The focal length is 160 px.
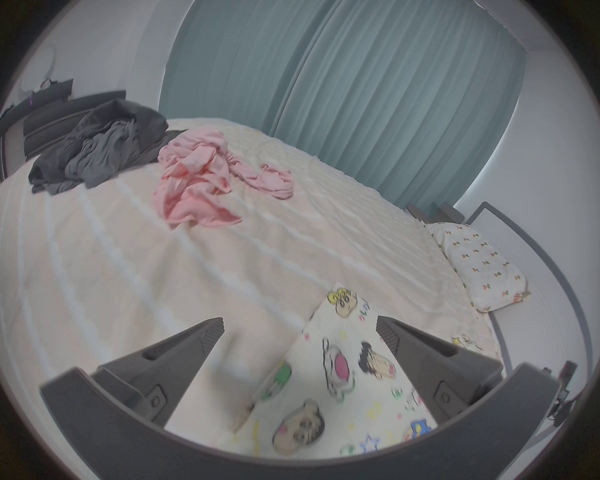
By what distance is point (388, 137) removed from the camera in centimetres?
98.1

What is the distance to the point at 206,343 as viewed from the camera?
0.073 metres

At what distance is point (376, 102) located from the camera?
34.03 inches

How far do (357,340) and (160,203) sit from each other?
1.028 ft

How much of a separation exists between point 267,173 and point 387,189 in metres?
1.181

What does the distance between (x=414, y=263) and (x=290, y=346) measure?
1.511 feet

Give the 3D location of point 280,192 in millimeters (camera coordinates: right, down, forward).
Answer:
(-43, -108, 361)

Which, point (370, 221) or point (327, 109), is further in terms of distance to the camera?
point (327, 109)

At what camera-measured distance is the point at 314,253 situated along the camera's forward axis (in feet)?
0.882

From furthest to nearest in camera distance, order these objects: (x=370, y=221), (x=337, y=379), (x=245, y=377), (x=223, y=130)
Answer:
1. (x=223, y=130)
2. (x=370, y=221)
3. (x=337, y=379)
4. (x=245, y=377)

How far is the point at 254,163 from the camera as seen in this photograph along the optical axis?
44.2cm

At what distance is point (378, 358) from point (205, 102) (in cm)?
201.0

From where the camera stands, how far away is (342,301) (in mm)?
205

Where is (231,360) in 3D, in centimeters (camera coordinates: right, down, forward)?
(-5.8, 10.3, 11.3)

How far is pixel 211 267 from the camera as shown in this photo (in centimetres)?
17.4

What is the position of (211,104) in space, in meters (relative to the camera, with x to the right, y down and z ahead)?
(-0.823, -1.273, 1.118)

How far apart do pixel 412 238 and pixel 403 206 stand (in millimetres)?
894

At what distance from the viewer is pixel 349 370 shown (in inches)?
5.53

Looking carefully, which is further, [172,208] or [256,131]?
[256,131]

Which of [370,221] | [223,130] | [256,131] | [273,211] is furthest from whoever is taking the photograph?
[256,131]

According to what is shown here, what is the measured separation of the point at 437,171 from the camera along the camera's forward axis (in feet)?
3.376

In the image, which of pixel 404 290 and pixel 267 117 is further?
pixel 267 117

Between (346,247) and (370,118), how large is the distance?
117.5 cm
